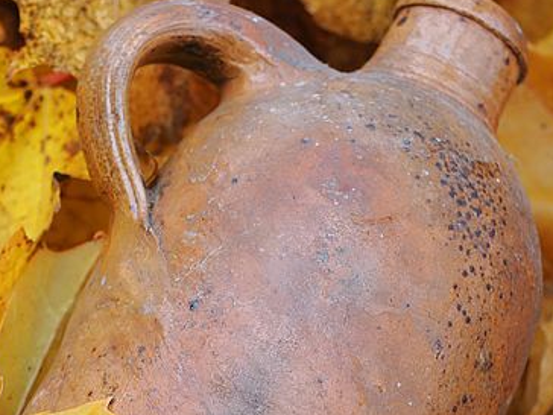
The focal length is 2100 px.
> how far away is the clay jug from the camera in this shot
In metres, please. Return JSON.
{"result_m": 0.505}
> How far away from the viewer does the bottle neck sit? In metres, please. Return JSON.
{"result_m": 0.558}
